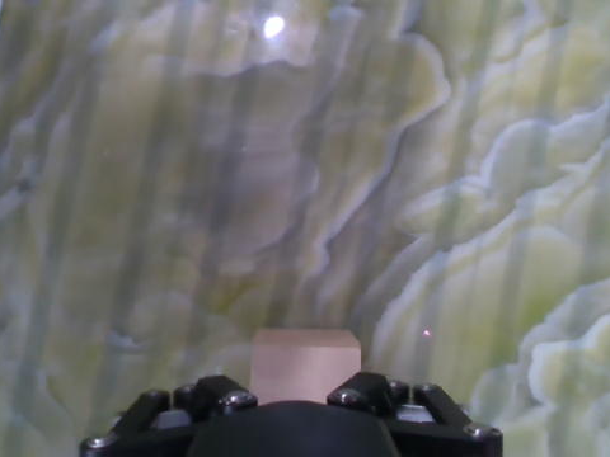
how far is it the surface at (113, 52) to the surface at (496, 27) Answer: Around 0.204 m.
What's the depth to the surface at (609, 187)? Answer: Around 0.311 m.
depth from camera for the surface at (496, 27) Answer: Around 0.310 m.
